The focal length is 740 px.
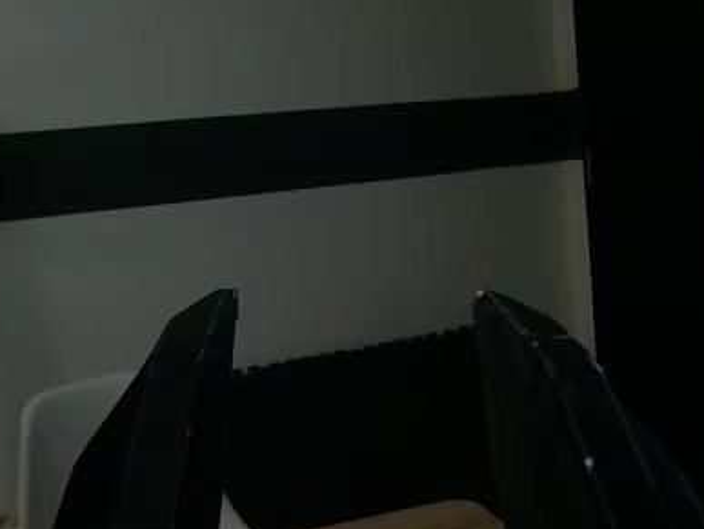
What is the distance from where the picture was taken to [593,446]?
74 mm

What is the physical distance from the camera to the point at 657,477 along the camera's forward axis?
0.238ft

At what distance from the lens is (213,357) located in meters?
0.088

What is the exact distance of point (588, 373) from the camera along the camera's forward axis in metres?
0.083

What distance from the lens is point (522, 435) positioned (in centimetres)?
9.2

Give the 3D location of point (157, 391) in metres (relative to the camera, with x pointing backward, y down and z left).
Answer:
(-0.078, 0.014, 0.021)

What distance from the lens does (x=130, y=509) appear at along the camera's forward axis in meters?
0.067

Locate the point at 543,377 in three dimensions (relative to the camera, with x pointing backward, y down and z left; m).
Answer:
(-0.084, 0.013, -0.021)

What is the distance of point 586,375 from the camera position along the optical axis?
8.3 cm

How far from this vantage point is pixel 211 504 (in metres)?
0.083

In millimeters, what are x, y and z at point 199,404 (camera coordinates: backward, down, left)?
(-79, 15, 17)

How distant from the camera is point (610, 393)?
0.080m
